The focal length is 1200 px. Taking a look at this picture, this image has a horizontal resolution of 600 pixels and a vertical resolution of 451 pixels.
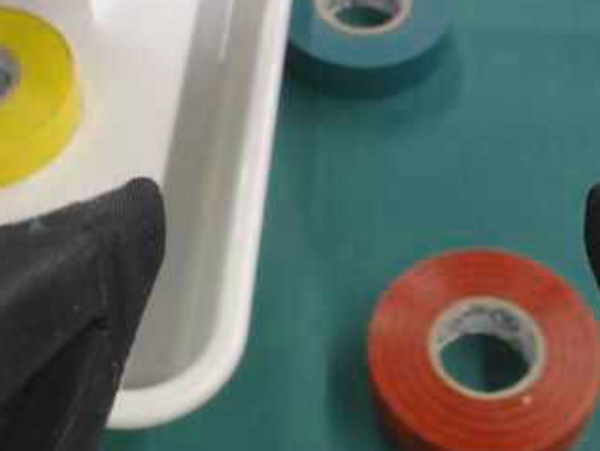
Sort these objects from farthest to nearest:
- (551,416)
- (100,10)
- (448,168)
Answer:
(100,10)
(448,168)
(551,416)

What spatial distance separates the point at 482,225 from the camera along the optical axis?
0.424 meters

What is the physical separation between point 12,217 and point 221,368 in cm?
12.2

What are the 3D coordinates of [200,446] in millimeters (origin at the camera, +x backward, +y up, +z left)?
(-377, -68, 30)

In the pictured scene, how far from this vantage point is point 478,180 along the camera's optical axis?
1.428ft

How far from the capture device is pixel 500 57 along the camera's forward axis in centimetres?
47.0

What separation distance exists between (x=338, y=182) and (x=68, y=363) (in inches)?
11.66

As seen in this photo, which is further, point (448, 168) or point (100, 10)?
point (100, 10)

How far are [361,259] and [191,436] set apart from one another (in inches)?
3.35

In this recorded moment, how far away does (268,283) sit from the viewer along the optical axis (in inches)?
16.18

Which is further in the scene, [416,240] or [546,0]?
[546,0]

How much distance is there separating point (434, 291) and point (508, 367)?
34 mm

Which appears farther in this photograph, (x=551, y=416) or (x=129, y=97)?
(x=129, y=97)

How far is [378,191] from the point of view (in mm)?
433

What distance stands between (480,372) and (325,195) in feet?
0.290

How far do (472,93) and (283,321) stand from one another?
0.124 metres

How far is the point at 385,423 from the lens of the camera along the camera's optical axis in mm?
374

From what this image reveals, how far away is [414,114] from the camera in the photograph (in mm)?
454

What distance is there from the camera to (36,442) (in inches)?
5.38

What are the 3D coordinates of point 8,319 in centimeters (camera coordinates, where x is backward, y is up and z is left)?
(-11.7, -0.9, 2.8)

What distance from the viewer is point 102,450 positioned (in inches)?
14.84

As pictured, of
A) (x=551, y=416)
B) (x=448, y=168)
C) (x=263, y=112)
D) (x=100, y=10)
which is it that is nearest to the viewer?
(x=551, y=416)

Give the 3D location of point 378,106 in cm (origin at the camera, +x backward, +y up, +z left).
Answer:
(-45.6, 4.5, -3.0)
